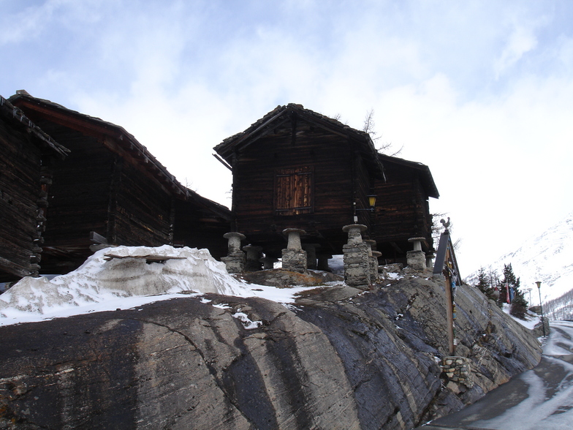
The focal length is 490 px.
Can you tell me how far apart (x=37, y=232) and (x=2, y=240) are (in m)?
1.25

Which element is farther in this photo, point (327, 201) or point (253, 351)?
point (327, 201)

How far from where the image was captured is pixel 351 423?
776 cm

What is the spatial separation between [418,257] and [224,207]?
8.63 meters

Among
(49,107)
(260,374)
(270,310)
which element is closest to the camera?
(260,374)

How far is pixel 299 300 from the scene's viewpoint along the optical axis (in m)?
11.9

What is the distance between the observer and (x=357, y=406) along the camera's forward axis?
321 inches

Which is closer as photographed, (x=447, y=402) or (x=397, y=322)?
(x=447, y=402)

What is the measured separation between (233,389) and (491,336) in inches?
454

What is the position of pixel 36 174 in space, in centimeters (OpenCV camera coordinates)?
(-644, -104, 1252)

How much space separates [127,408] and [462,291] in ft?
49.3

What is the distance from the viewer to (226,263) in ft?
59.5

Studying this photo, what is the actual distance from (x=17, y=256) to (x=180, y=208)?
798 centimetres

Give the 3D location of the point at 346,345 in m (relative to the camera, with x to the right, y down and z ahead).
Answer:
(1.16, 2.51, 9.35)

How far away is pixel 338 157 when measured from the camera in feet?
60.0

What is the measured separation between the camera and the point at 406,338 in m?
11.9

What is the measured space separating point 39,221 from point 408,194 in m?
15.1

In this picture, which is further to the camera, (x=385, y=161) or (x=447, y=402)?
(x=385, y=161)

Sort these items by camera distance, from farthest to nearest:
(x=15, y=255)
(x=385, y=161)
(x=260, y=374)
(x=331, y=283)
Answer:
(x=385, y=161) > (x=331, y=283) > (x=15, y=255) > (x=260, y=374)

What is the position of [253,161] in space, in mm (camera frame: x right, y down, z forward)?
(-1279, -2112, 19141)

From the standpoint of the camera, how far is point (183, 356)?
679 cm

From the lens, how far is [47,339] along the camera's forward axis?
6.29 meters

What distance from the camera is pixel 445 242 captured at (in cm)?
1209
